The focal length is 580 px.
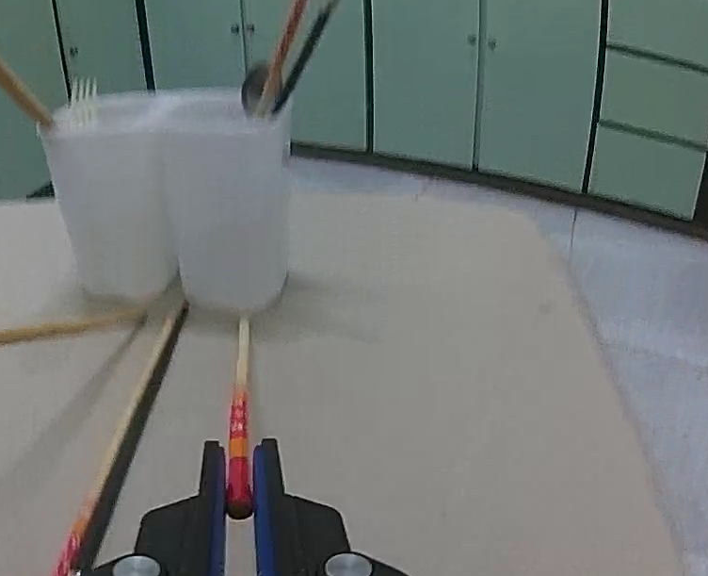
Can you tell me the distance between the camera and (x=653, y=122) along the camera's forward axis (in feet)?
4.890

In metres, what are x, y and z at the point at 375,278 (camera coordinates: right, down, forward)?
(0.014, -0.006, 0.388)

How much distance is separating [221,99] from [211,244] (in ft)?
0.309

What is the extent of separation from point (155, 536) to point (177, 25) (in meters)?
2.209

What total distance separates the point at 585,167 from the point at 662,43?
462mm

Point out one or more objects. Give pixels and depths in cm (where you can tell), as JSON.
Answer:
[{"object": "cups", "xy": [229, 205], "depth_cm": 31.3}, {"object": "black chopstick", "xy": [144, 412], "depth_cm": 27.2}, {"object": "red-patterned chopstick", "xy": [238, 412]}]

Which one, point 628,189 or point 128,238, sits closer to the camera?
point 128,238

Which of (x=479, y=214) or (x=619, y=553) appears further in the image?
(x=479, y=214)

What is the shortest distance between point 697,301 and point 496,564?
55.04 inches

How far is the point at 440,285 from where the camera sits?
0.382 metres

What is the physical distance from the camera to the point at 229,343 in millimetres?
324

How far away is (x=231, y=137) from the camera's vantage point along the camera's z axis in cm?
28.6

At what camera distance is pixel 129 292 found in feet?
1.169

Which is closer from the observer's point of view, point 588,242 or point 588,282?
point 588,282

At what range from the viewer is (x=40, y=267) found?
1.297ft

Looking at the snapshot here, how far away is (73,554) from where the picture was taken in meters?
0.195

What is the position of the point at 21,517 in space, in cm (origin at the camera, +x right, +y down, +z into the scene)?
(-14.2, 10.2, 20.9)

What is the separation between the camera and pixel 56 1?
1.566 meters
